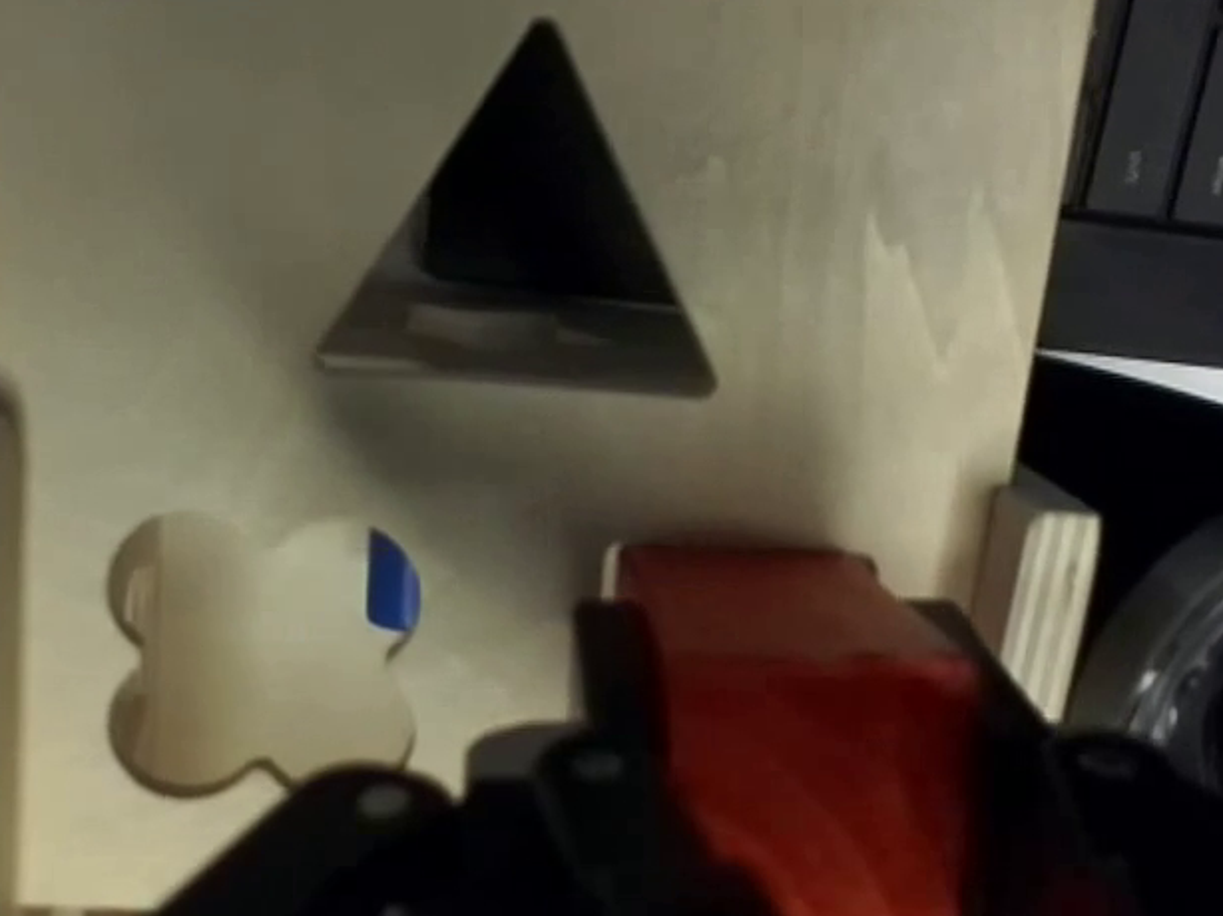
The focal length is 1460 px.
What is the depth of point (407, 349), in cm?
17.8
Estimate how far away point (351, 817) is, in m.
0.117
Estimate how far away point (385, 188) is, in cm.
16.1
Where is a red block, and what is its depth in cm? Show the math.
Pixel: (815, 684)
Opposite edges: (669, 741), (972, 749)
Size in pixels = sqrt((972 - 669)^2 + (749 - 741)^2) = 303 px
Physical size ≈ 2.9 cm
Depth = focal length * physical size / size in pixels = 1460 * 2.9 / 303 = 14.0 cm
